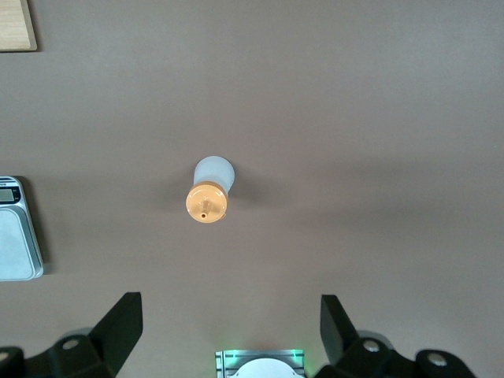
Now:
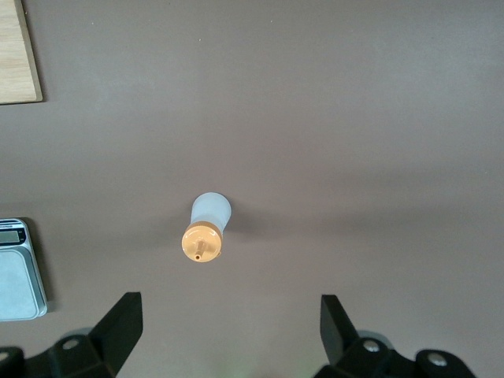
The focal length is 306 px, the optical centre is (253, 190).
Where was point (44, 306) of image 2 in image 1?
[40, 268]
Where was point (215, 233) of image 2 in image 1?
[221, 193]
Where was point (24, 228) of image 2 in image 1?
[18, 187]
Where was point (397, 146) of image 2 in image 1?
[408, 115]
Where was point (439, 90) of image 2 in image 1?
[456, 56]
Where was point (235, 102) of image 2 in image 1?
[244, 61]
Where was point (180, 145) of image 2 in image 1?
[184, 104]
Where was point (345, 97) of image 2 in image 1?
[358, 60]
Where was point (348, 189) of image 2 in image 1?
[355, 158]
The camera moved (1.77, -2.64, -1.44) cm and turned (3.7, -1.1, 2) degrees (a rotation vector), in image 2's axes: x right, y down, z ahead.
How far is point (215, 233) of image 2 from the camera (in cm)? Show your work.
Match in image 1: (221, 193)
Lens distortion: small
Corrected for the turn = (221, 193) rotated by (-3.7, 1.1, -2) degrees = (227, 214)
Shift in y = 214 − 233 = -19 px
Pixels from centre = 214 − 190 = 24 px
Depth = (focal length × move down − pixels from centre × move ahead) / shift = (306 × (-2.64) − 24 × (-1.44)) / (-19) = (-807.84 − (-34.56)) / (-19) = -773.28 / (-19) = 40.7 cm
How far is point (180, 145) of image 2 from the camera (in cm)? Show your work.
Match in image 1: (184, 104)
Lens distortion: small
Corrected for the turn = (184, 104) rotated by (-3.7, 1.1, -2) degrees = (189, 128)
Shift in y = 128 − 145 = -17 px
Pixels from centre = 128 − 190 = -62 px
Depth = (focal length × move down − pixels from centre × move ahead) / shift = (306 × (-2.64) − (-62) × (-1.44)) / (-17) = (-807.84 − 89.28) / (-17) = -897.12 / (-17) = 52.8 cm
